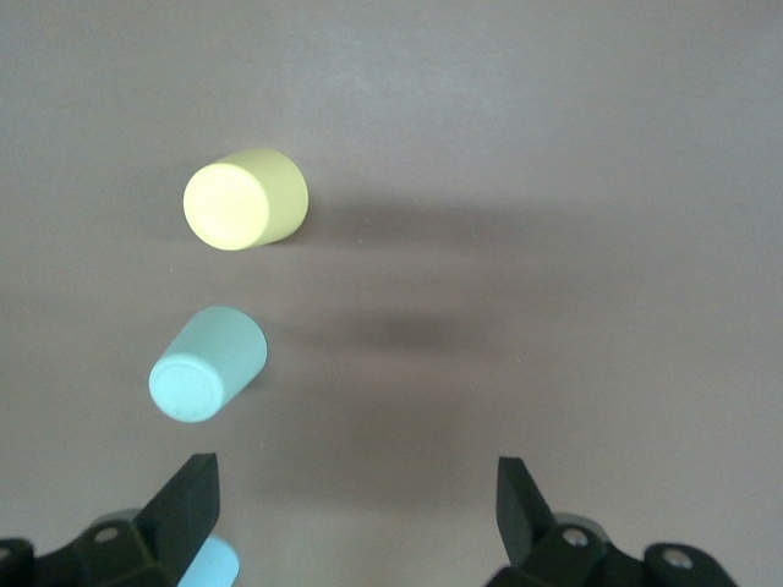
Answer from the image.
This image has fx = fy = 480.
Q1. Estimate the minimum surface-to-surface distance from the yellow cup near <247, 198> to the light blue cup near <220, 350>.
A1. 7.8 centimetres

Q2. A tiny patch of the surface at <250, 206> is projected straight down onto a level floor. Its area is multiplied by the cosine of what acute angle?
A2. 4°

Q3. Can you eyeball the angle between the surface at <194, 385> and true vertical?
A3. 88°

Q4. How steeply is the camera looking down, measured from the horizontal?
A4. 73°

